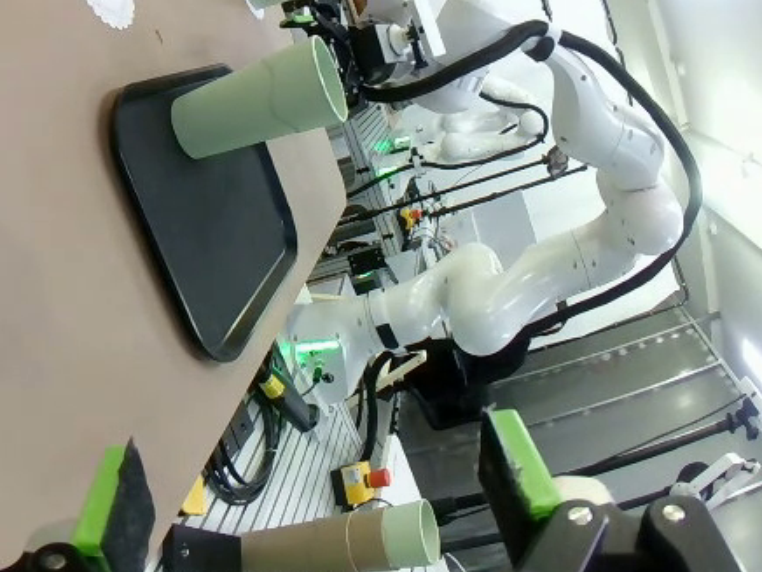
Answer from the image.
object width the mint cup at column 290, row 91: 7 cm
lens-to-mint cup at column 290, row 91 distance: 55 cm
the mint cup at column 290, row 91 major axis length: 17 cm
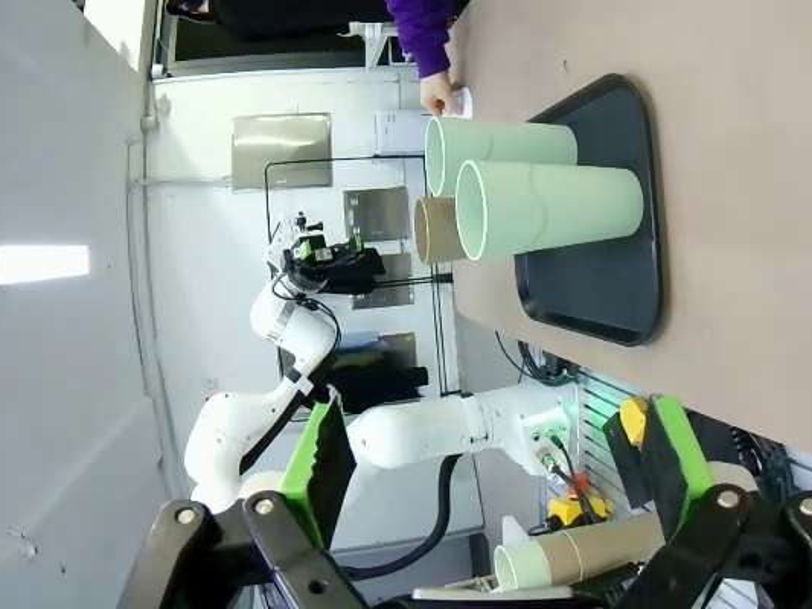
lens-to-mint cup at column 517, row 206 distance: 45 cm
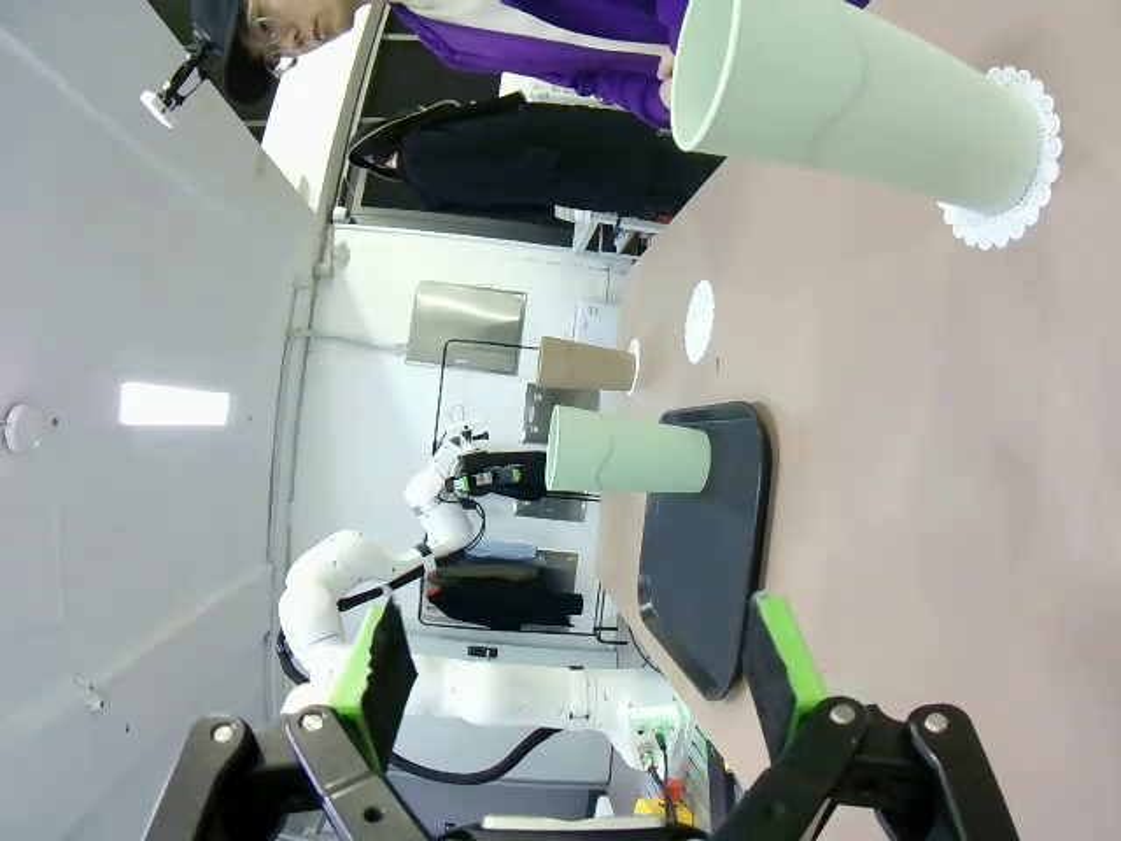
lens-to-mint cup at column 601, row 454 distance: 60 cm
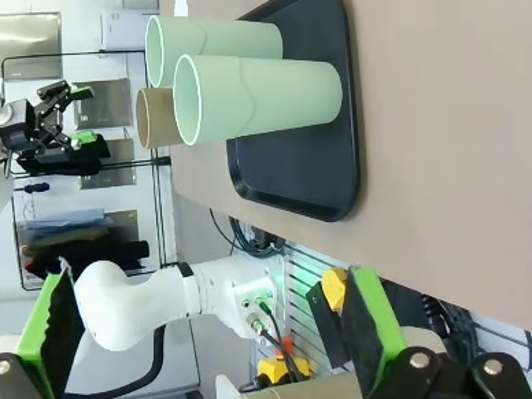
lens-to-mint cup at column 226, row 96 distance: 44 cm
